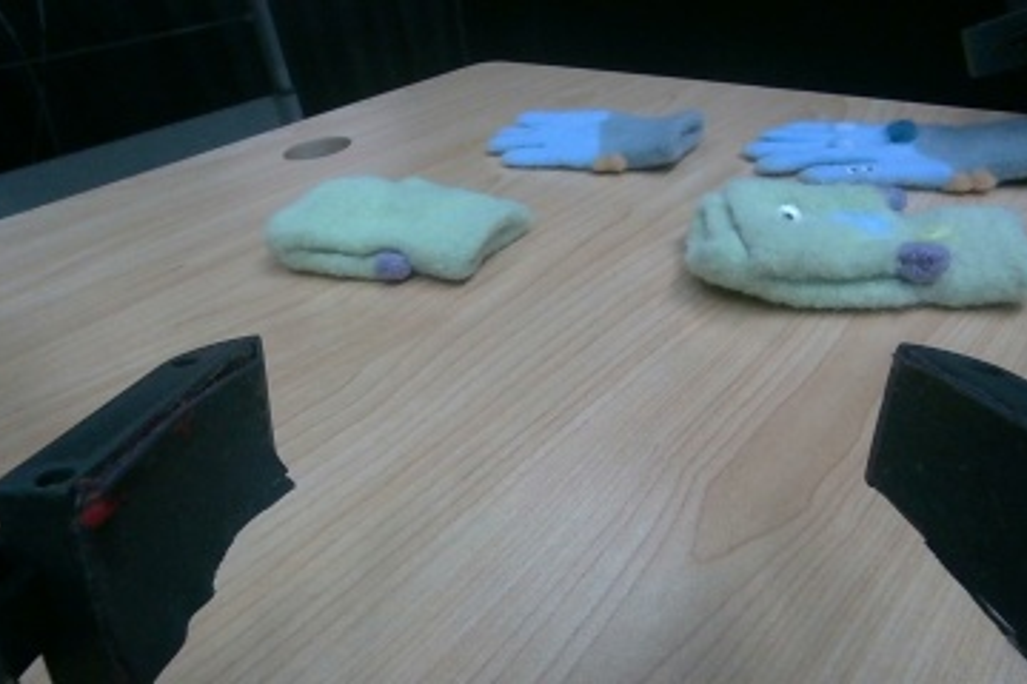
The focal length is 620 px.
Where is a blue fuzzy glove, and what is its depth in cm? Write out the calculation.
Position in the image: (603, 141)
Opposite edges: (489, 142), (697, 142)
Span in the image = 697 − 489 = 208 px
Real span ≈ 12.8 cm
Distance from the camera = focal length × real span / span in the image = 620 × 12.8 / 208 = 38.2 cm
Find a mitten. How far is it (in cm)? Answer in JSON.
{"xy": [902, 152], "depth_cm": 29.9}
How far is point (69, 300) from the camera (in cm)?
29.4
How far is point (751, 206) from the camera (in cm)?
24.1
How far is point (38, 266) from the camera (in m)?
0.333
